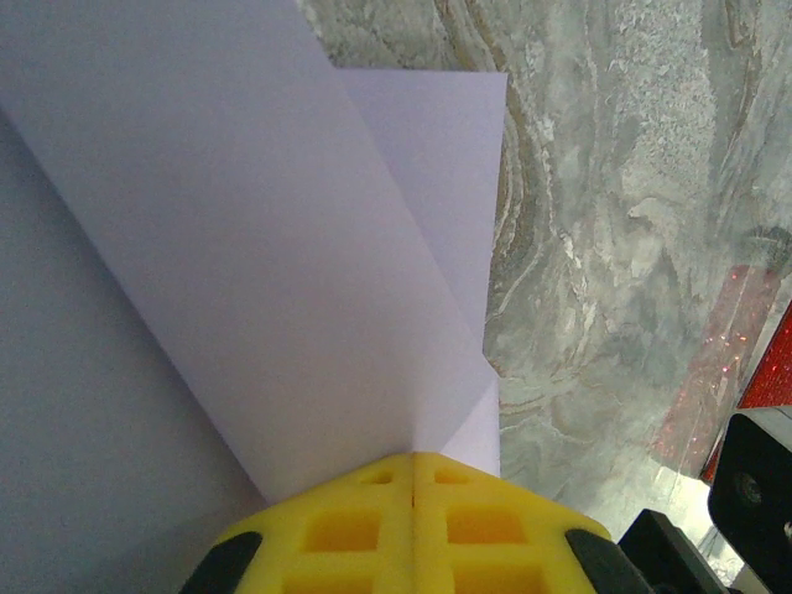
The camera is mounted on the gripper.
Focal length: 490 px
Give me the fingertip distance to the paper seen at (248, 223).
That's about 59 mm.
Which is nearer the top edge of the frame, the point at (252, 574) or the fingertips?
The fingertips are closer to the top edge than the point at (252, 574).
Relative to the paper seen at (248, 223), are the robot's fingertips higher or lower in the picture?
The robot's fingertips are lower in the picture.
